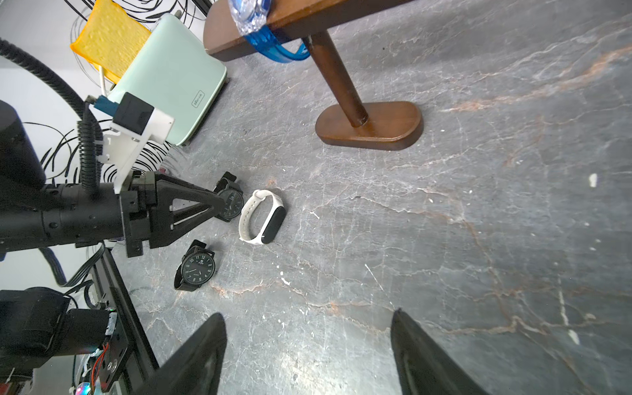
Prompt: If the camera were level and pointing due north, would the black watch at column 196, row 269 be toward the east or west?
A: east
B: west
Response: B: west

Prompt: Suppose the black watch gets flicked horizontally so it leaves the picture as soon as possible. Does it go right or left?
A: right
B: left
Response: B: left

